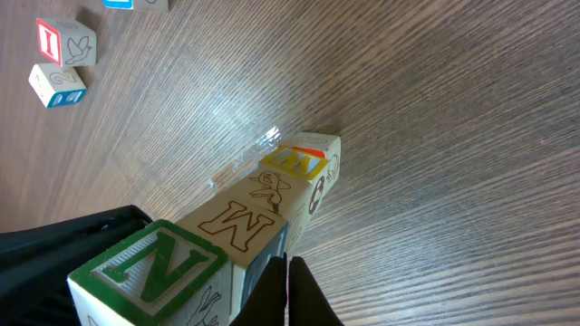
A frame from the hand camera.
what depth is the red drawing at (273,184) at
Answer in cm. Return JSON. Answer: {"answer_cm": 13}
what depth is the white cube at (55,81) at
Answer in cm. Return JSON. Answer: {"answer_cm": 27}
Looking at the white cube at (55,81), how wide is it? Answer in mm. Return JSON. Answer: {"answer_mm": 40}
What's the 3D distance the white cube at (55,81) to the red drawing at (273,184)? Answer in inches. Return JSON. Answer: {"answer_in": 10}
